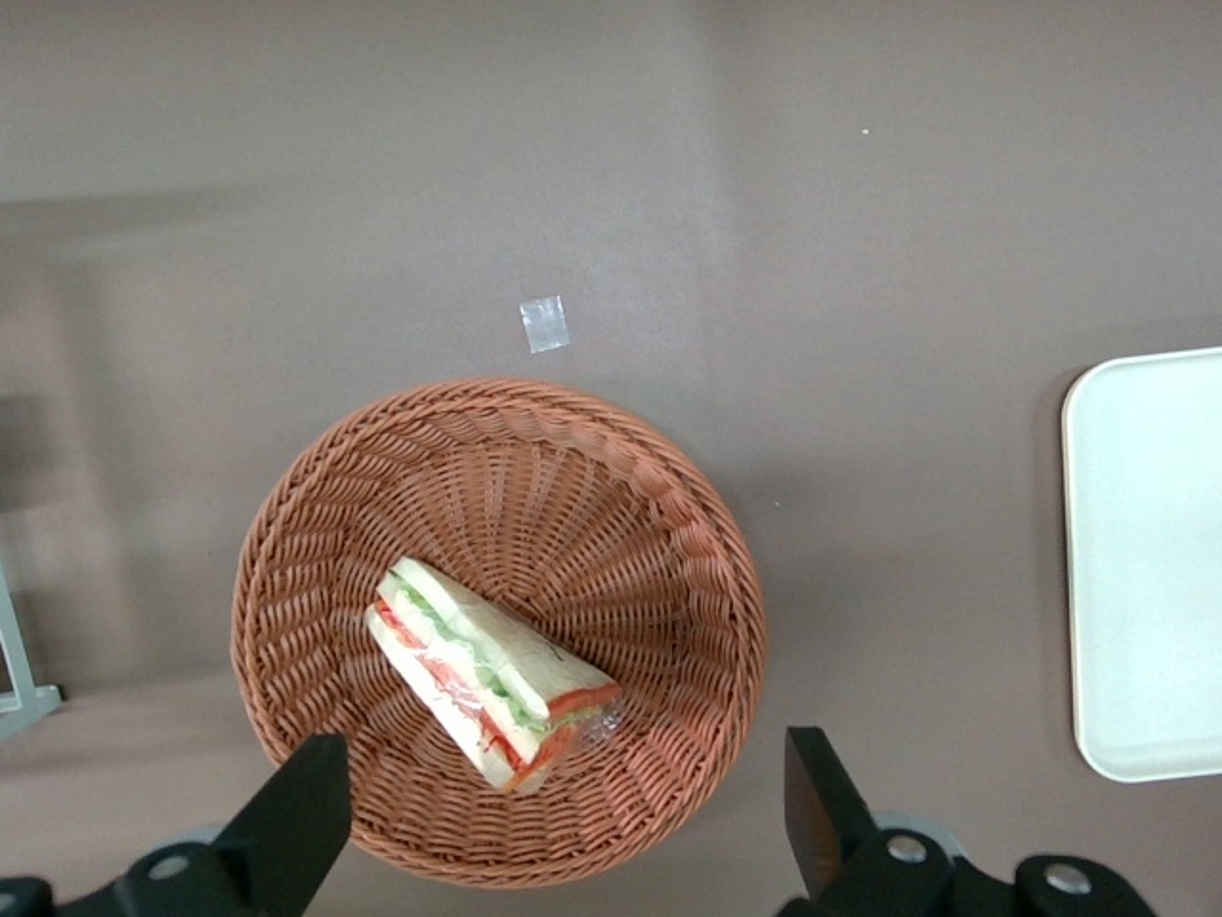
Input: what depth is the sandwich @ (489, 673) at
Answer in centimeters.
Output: 36.4 cm
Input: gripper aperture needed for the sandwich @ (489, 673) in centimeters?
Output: 7.3 cm
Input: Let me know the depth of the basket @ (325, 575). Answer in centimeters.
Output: 44.7 cm
